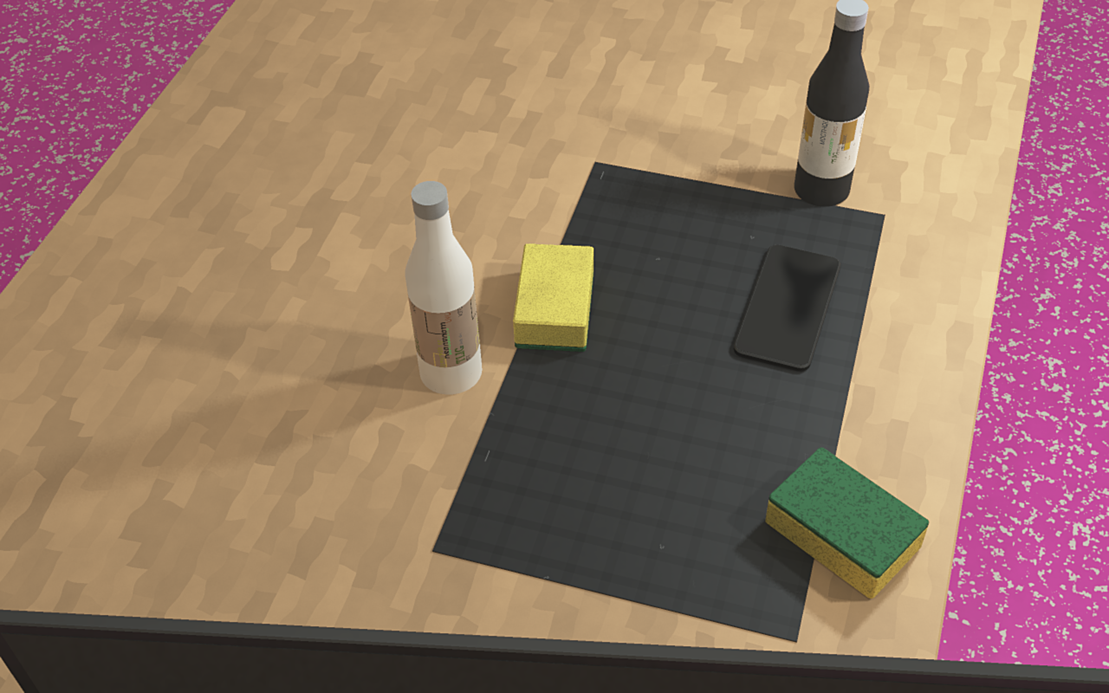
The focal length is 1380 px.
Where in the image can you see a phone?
[787, 307]

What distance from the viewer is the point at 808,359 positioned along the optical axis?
1312 mm

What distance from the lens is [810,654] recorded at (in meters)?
0.64

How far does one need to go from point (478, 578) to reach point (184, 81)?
2.549ft

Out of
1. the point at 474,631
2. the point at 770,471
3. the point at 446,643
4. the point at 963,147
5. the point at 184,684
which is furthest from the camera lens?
the point at 963,147

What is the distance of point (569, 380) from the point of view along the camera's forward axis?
1.31 meters

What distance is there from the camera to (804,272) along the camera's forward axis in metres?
1.39

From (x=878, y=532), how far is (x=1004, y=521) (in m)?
1.01

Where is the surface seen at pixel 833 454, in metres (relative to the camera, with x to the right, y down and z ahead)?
(0.243, 0.094, 1.201)

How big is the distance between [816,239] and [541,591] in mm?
501

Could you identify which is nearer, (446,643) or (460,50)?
(446,643)

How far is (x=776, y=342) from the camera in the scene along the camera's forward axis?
52.24 inches

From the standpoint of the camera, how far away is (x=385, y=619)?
1.15 m

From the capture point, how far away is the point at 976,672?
628 millimetres

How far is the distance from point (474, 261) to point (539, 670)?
0.81m

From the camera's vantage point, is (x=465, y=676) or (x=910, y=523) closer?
(x=465, y=676)

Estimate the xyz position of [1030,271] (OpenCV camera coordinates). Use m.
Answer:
(0.831, -0.131, 2.404)

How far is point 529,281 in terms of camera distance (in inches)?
52.90
